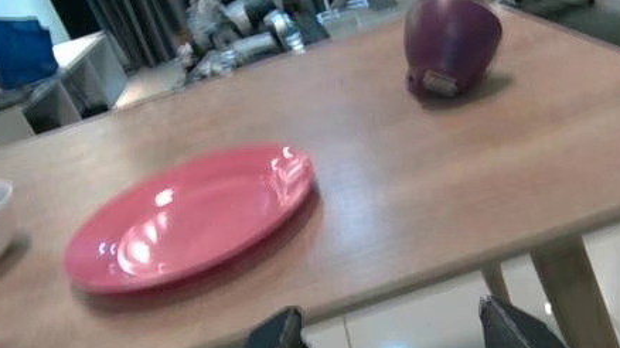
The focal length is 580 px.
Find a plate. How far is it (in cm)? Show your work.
Position in the image: (190, 214)
Endpoints: (66, 271), (312, 169)
Apparent span = sqrt((312 - 66)**2 + (271 - 169)**2) = 266 px
Actual span ~ 20.4 cm
Depth = focal length * actual span / apparent span = 580 * 20.4 / 266 = 44.5 cm
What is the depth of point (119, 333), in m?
0.370
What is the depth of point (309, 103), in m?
0.642
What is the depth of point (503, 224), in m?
0.343
